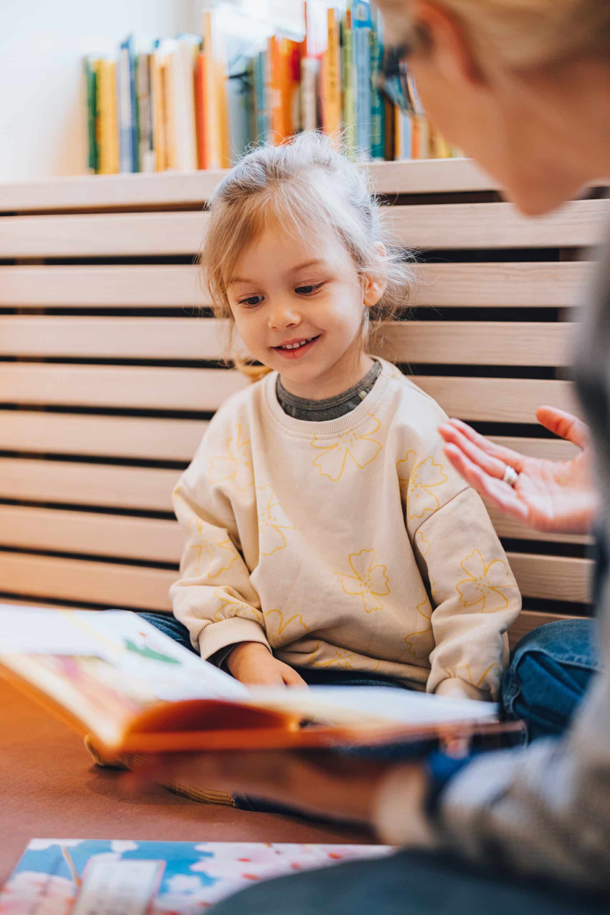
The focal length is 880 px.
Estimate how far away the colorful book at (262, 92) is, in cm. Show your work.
Edge pixels: (260, 52), (262, 145)
Physical size ≈ 16.5 cm
Size in the image = √((262 − 260)² + (145 − 52)²) = 93 px
Distance = focal length × physical size / size in the image = 880 × 16.5 / 93 = 156.1 cm
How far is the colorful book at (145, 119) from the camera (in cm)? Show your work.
Edge pixels: (143, 53), (146, 171)
Physical size ≈ 22.6 cm
Size in the image = √((146 − 143)² + (171 − 53)²) = 118 px
Distance = focal length × physical size / size in the image = 880 × 22.6 / 118 = 168.5 cm
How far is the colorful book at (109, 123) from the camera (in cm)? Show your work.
Edge pixels: (106, 59), (108, 174)
Physical size ≈ 22.7 cm
Size in the image = √((108 − 106)² + (174 − 59)²) = 115 px
Distance = focal length × physical size / size in the image = 880 × 22.7 / 115 = 173.7 cm
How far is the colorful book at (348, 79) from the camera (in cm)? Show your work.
Edge pixels: (346, 7), (350, 155)
Physical size ≈ 24.6 cm
Size in the image = √((350 − 346)² + (155 − 7)²) = 148 px
Distance = focal length × physical size / size in the image = 880 × 24.6 / 148 = 146.3 cm
